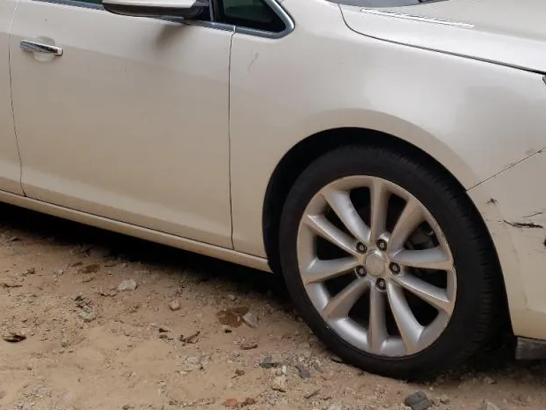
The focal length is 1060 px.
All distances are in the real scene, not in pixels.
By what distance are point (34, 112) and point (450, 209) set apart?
1.82 m

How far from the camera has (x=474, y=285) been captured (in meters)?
2.99

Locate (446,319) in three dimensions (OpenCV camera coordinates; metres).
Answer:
(0.50, 0.33, 3.08)

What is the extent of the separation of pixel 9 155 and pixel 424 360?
196cm

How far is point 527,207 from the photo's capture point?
2851mm

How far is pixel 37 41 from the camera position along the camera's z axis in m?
4.01

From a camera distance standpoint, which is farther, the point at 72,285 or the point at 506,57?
the point at 72,285

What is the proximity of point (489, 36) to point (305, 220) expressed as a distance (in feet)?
2.61

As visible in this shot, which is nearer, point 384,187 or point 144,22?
point 384,187

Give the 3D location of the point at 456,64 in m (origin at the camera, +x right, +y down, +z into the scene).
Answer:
(0.52, -0.40, 2.98)

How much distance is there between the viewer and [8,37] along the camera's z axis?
162 inches

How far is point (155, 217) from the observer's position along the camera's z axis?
379cm

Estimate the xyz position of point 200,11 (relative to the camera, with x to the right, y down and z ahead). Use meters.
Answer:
(-0.24, -0.65, 3.53)

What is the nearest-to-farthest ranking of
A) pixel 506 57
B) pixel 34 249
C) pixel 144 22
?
1. pixel 506 57
2. pixel 144 22
3. pixel 34 249

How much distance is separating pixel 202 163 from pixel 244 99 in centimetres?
30

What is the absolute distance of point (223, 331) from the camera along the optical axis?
12.2ft

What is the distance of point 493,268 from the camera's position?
298cm

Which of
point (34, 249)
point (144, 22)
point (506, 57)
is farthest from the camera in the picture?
point (34, 249)

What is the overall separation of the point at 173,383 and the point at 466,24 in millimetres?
1422

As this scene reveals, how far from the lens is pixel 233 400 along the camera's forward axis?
3.21 meters

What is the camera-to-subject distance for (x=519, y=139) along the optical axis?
2841mm

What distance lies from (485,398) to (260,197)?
0.93m

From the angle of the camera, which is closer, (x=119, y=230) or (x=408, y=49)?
(x=408, y=49)
